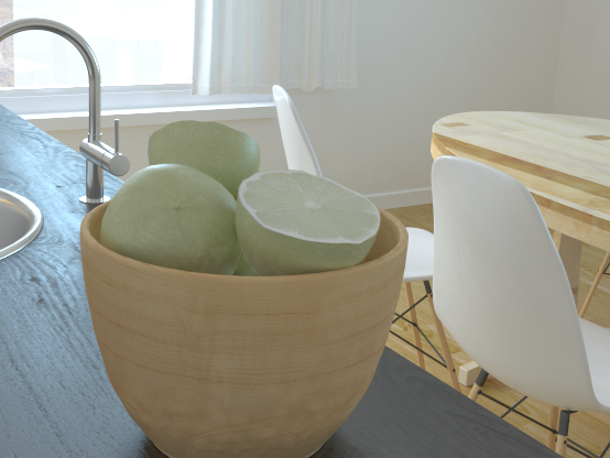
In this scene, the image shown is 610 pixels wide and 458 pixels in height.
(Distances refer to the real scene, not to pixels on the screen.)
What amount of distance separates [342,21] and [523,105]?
130 centimetres

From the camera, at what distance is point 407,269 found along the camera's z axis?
2.50 meters

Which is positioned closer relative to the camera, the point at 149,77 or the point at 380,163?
the point at 149,77

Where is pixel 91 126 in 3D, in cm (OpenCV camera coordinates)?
(-25, -12, 114)

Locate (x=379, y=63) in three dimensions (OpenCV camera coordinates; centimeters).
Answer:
(34, -77, 446)

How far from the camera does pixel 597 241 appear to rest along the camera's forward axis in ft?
6.75

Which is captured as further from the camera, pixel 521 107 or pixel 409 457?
pixel 521 107

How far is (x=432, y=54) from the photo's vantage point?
4.61 m

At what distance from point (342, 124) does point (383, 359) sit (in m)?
3.72

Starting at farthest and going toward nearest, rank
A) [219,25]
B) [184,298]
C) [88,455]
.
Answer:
[219,25]
[88,455]
[184,298]

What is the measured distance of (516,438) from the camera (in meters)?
0.66

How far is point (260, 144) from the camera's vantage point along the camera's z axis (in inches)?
167

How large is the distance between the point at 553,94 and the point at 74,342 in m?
4.66

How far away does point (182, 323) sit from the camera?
537mm

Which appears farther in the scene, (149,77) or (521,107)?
(521,107)

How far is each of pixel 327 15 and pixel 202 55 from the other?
607 mm

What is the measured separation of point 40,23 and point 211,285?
65 centimetres

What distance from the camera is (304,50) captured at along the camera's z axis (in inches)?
162

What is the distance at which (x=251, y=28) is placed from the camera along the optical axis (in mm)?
3922

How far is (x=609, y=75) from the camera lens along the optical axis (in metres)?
4.79

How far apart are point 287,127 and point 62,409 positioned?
5.62ft

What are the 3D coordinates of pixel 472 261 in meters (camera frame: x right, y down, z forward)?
(0.31, 0.06, 1.78)

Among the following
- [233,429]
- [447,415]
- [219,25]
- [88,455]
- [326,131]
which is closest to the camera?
[233,429]
